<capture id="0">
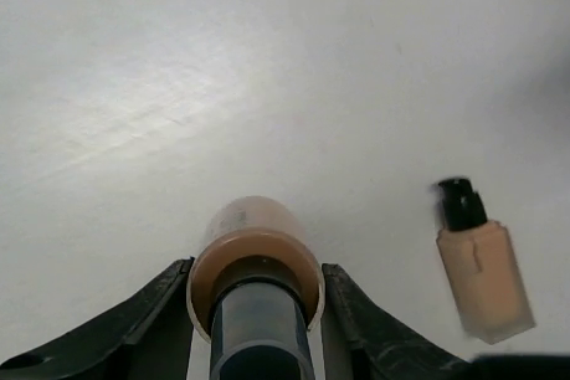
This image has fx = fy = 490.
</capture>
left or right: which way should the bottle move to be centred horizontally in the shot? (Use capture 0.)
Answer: Left.
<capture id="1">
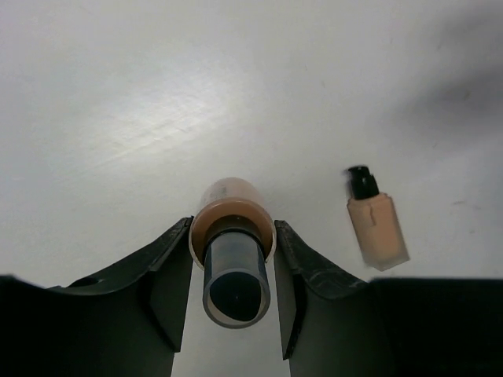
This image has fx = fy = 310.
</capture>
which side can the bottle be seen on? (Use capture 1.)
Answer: Right.
